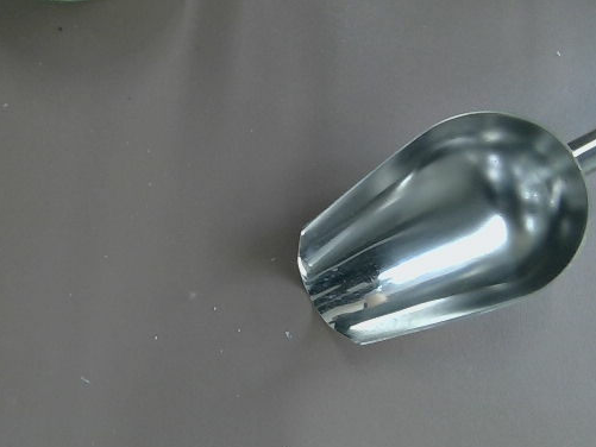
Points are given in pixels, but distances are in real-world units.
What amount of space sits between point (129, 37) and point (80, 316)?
17.2 cm

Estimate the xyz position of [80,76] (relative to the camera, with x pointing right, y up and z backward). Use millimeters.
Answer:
(-133, 90, -336)

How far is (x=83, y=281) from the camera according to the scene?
0.316 meters

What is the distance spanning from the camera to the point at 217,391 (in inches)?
11.92

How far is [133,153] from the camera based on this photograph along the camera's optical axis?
0.327m

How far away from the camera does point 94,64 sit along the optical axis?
1.106 ft

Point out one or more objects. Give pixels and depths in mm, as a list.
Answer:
- metal scoop (460, 235): 283 mm

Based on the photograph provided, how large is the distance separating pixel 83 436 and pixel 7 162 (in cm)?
16.9

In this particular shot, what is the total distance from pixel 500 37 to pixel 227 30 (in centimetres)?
16.0

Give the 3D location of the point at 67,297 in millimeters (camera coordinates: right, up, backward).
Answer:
(-134, -43, -315)

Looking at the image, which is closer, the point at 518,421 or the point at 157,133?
the point at 518,421

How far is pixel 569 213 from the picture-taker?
271 mm

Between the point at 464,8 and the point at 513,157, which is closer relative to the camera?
the point at 513,157

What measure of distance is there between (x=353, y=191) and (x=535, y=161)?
9.0 centimetres

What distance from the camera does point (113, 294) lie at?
31.4 cm

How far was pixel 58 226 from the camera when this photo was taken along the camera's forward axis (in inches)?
12.68

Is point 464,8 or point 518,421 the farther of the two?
point 464,8

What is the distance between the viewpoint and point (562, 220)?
0.273m
